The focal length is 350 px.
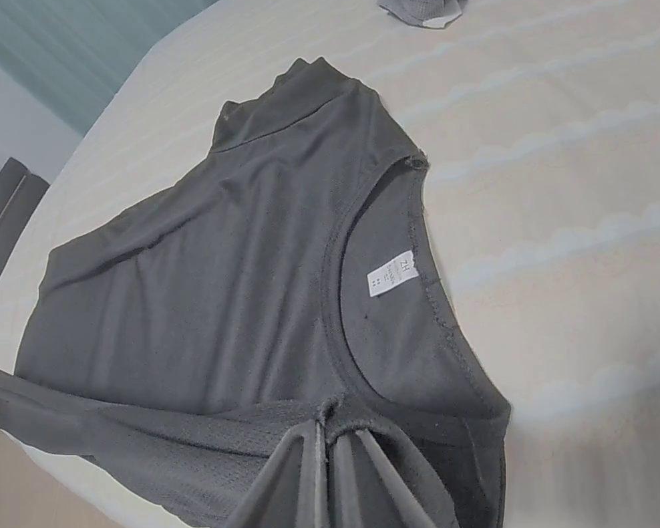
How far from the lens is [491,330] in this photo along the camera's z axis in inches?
6.69

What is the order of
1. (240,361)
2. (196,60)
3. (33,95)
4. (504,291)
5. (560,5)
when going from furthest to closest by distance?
(33,95) → (196,60) → (560,5) → (240,361) → (504,291)

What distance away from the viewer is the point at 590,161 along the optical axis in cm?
18.0

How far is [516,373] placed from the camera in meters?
0.15

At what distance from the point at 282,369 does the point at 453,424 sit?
0.11 meters

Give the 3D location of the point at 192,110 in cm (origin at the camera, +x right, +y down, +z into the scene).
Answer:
(-22.2, -24.7, 50.4)

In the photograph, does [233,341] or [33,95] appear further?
[33,95]

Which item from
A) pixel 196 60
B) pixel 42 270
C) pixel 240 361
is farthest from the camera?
pixel 196 60

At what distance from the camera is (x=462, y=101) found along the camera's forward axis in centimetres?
25.1

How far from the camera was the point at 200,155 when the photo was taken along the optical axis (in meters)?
0.41

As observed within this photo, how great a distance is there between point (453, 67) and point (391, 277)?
21.1 cm

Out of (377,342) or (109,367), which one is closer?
(377,342)

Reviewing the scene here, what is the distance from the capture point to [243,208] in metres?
0.30

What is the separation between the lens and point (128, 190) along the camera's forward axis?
0.48m

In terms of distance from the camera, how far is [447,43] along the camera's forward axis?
0.30m

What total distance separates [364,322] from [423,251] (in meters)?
0.05

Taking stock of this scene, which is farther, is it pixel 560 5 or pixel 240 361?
pixel 560 5

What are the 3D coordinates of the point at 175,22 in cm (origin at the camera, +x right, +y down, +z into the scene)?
(-76.7, -119.8, 139.3)

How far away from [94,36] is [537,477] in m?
2.33

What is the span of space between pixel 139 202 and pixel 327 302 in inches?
13.08

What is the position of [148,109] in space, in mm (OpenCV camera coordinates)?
(-396, -336, 655)

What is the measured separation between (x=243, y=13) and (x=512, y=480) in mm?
998

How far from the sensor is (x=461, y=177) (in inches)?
8.70
